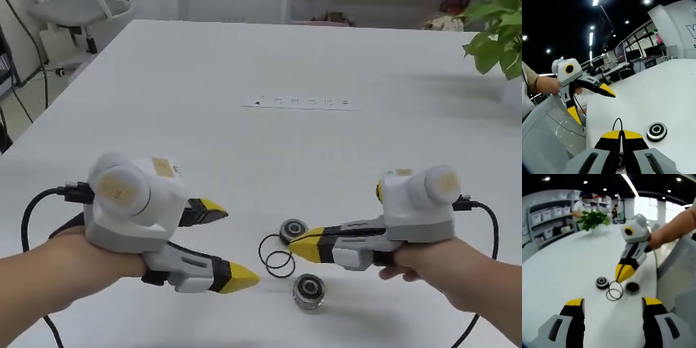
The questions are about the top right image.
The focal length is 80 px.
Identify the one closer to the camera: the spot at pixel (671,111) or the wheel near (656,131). Going with the wheel near (656,131).
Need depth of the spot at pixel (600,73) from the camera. I'd say 354.6 centimetres.
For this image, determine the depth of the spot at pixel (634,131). Approximately 15.3 centimetres.
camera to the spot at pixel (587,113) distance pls Somewhere near 35.0 centimetres.
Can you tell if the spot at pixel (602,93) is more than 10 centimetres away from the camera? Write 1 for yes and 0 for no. 1
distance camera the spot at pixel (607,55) Looks like 460.5 centimetres.
